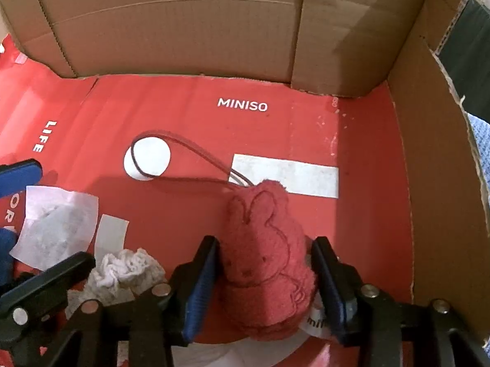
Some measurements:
- Is the red bunny plush seen at (x=267, y=286) more than 8 cm in width?
- no
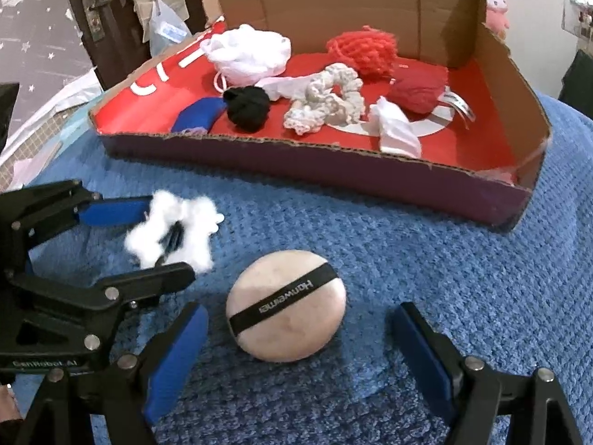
- Is the round beige powder puff seen at (x=286, y=306) more than 3 cm in width?
- yes
